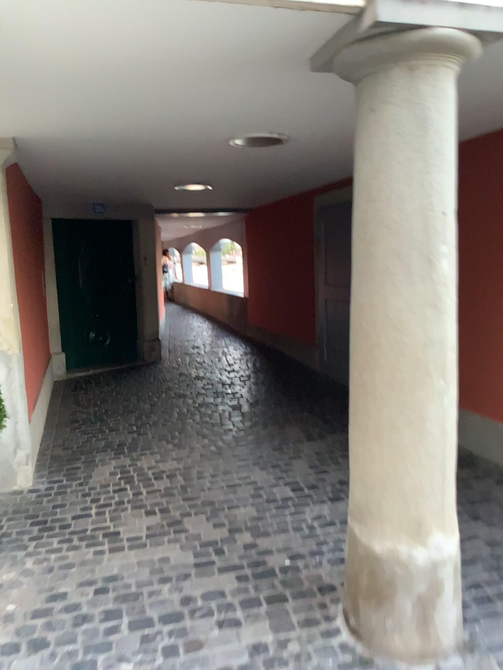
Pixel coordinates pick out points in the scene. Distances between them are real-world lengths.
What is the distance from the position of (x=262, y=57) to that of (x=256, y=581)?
217 centimetres

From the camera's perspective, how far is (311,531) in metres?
2.90

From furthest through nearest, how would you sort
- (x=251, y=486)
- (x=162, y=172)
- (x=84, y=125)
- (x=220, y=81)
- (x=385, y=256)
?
(x=162, y=172)
(x=251, y=486)
(x=84, y=125)
(x=220, y=81)
(x=385, y=256)

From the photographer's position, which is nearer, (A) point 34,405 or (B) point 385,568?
(B) point 385,568

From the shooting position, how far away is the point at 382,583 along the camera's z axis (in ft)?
6.65

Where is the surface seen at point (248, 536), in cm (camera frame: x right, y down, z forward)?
(-1, 107, 285)

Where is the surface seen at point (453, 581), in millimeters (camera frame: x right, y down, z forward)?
(743, 929, 2037)

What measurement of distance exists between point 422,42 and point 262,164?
2879 mm

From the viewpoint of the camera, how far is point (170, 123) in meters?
2.95

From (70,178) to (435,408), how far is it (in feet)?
12.0

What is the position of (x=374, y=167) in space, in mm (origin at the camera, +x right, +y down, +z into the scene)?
(416, -537, 1865)

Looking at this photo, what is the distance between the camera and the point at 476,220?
12.7ft

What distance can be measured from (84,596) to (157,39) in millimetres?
2226

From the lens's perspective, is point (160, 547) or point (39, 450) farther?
point (39, 450)

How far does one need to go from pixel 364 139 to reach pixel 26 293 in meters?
2.90

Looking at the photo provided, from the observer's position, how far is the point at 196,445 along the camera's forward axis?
420cm

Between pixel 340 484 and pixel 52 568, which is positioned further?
pixel 340 484

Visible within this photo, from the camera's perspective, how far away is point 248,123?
10.1ft

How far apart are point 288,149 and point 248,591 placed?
2864 millimetres

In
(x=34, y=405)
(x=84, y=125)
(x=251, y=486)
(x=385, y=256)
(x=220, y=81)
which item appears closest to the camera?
(x=385, y=256)

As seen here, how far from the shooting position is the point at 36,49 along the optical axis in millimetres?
1896

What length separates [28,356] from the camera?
3826 millimetres

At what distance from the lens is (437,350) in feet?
6.13
